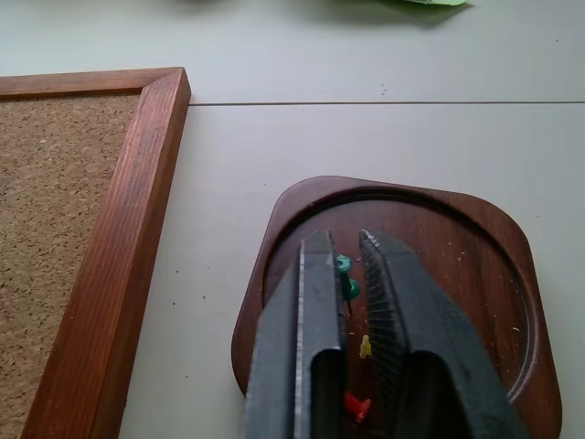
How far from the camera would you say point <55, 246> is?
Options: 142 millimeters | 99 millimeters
142 millimeters
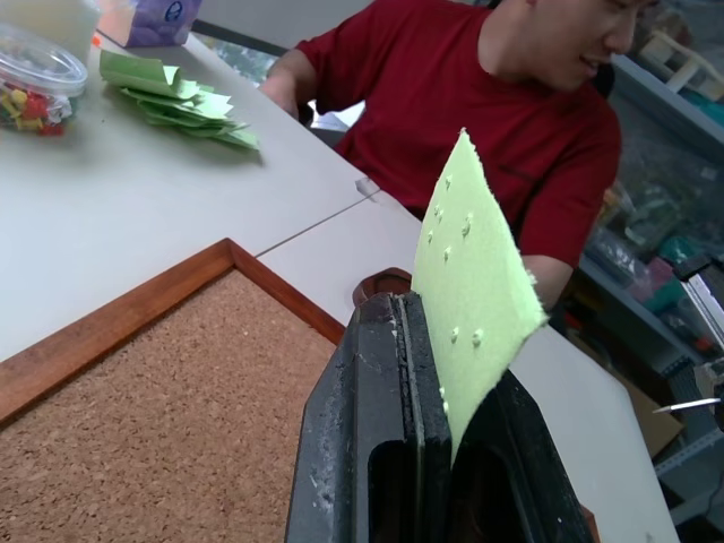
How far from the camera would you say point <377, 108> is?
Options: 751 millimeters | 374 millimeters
751 millimeters
